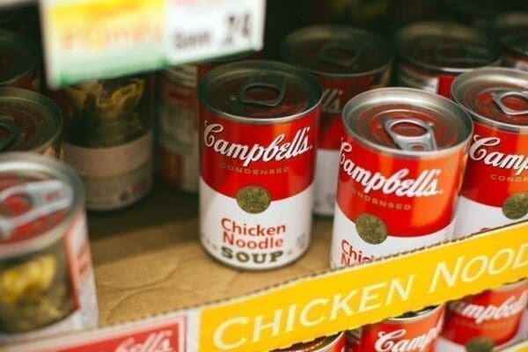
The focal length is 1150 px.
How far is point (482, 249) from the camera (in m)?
0.608
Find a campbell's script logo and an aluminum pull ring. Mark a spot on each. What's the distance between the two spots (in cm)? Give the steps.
Campbell's script logo: at (257, 149), depth ≈ 60.6 cm
Aluminum pull ring: at (412, 140), depth ≈ 59.5 cm
Difference across the image ≈ 8.0 cm
Depth difference = 60.6 − 59.5 = 1.1 cm
Total distance = √(difference across the image² + depth difference²) = √(8.0² + 1.1²) = 8.1 cm
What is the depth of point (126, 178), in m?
0.702
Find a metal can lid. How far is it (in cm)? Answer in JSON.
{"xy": [407, 121], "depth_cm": 61.6}
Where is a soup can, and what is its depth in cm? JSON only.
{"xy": [258, 163], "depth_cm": 61.3}
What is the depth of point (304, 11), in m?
0.829
